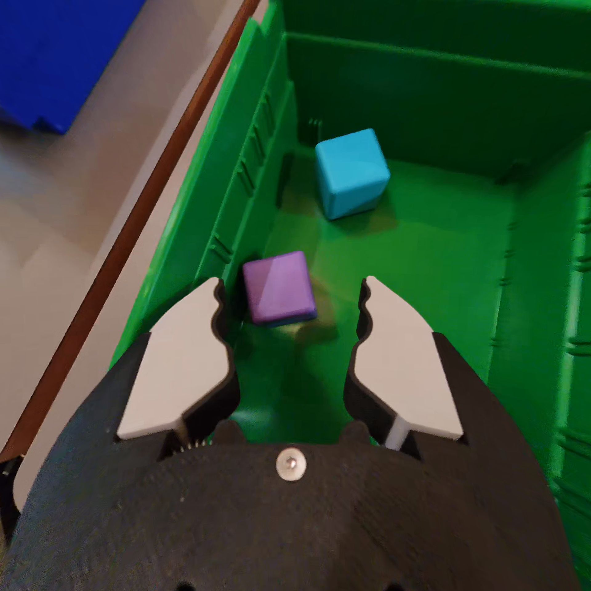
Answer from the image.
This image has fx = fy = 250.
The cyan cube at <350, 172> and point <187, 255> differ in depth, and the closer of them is point <187, 255>.
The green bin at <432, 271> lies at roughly 19.4 centimeters from the camera.
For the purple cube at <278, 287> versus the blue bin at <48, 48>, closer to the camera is the purple cube.
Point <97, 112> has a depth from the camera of 25.5 centimeters.
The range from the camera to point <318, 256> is 20.2 centimeters.
